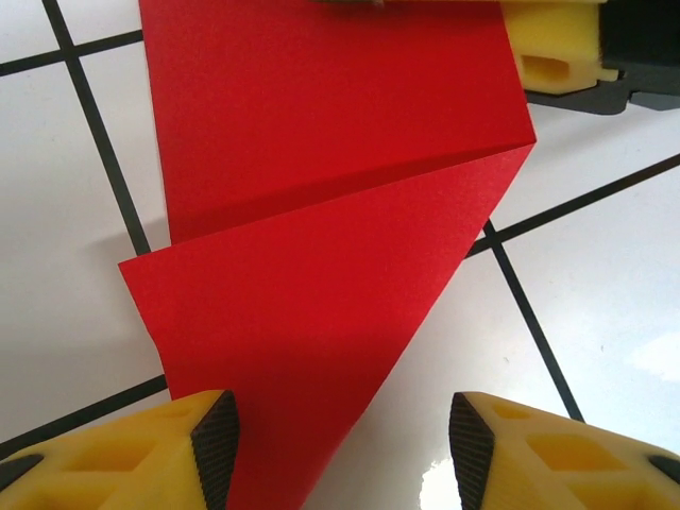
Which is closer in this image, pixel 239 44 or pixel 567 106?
pixel 567 106

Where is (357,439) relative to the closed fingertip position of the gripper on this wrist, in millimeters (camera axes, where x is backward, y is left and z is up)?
(-23, -4, -17)

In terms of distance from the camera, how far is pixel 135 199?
11.9cm

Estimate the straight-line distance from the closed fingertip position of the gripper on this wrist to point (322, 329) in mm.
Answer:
25

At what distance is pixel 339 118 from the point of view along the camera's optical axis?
0.409ft

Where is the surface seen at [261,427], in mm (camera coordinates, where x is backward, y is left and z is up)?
(-108, 20, -44)

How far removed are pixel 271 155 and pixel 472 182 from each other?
0.06 meters

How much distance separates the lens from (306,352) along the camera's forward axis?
0.369ft

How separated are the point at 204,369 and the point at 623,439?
0.09 metres

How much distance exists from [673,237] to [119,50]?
19.3 centimetres

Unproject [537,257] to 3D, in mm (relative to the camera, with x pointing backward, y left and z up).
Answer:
(-136, -65, 0)

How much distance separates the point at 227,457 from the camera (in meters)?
0.09

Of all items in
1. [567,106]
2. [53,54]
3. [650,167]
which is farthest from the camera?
[650,167]

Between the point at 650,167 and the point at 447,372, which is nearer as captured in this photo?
the point at 447,372

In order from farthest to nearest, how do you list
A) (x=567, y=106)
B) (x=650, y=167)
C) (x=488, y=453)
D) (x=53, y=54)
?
(x=650, y=167), (x=53, y=54), (x=567, y=106), (x=488, y=453)

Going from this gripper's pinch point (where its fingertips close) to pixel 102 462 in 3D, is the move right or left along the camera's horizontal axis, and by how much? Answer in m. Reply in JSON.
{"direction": "left", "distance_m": 0.041}

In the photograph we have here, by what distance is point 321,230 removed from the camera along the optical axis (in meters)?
0.12

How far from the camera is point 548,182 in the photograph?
0.14 meters

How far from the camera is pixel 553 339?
0.432 ft

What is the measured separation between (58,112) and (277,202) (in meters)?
0.07

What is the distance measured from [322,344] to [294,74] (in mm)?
80

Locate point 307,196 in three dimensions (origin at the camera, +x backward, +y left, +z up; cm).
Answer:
(-12.3, 0.9, 1.8)

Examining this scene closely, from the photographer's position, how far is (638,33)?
75mm

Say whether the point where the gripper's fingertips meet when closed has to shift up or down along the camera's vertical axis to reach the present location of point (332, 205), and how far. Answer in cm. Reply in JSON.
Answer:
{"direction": "up", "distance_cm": 4.9}

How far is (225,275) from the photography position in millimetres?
113

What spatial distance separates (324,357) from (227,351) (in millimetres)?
26

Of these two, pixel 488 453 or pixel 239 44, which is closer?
pixel 488 453
